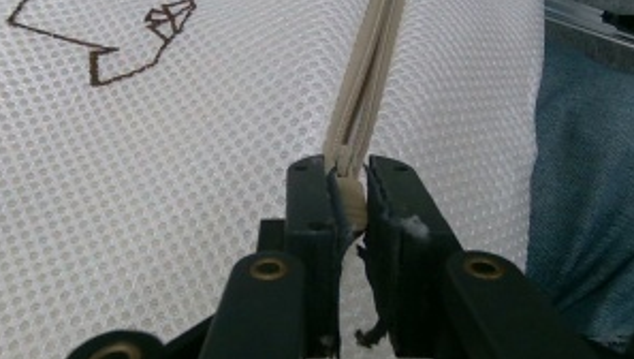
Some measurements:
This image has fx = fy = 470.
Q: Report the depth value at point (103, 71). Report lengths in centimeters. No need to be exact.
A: Approximately 17 centimetres.
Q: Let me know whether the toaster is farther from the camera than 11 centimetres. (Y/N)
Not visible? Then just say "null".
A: null
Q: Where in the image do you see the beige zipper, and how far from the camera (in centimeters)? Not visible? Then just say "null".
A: (381, 45), 18 centimetres
